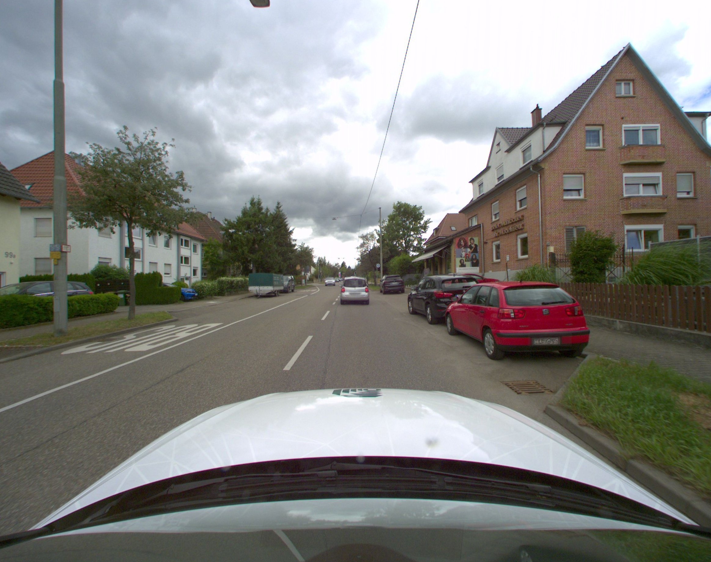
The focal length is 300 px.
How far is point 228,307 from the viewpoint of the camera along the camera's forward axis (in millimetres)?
16915

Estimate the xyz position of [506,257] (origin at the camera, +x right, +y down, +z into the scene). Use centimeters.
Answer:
(1109, -170, 2197)

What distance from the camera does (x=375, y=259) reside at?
4879cm

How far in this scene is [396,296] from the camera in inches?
894

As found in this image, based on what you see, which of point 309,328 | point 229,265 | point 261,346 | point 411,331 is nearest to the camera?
point 261,346

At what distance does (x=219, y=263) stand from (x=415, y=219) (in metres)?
30.5

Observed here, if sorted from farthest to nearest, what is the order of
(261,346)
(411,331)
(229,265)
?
(229,265), (411,331), (261,346)

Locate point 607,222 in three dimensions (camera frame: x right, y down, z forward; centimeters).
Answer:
(1469, -335, 1746)

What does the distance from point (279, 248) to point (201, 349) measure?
136 feet

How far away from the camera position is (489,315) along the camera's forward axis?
5508 mm

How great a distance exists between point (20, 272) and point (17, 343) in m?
11.0

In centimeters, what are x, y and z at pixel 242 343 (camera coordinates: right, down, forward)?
(-261, 143, 685)

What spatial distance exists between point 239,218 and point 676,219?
42.4m

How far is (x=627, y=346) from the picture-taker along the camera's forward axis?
18.5 ft

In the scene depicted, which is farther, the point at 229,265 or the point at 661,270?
the point at 229,265

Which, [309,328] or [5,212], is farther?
[5,212]

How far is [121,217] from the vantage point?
10.7 m

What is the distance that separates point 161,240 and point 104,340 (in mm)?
24951

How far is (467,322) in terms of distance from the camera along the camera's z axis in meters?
6.70

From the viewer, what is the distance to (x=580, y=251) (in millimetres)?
9759

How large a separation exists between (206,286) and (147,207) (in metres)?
12.4

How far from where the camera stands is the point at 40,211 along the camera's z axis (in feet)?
67.6

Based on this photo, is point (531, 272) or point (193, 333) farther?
point (531, 272)
